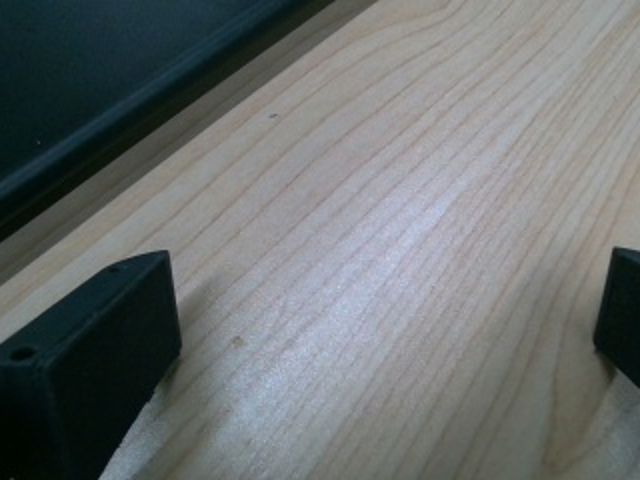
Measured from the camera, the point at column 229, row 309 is 116 millimeters away.
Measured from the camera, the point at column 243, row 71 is 155 millimeters away.
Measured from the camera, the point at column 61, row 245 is 128 millimeters away.
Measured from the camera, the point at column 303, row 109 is 146 millimeters away.
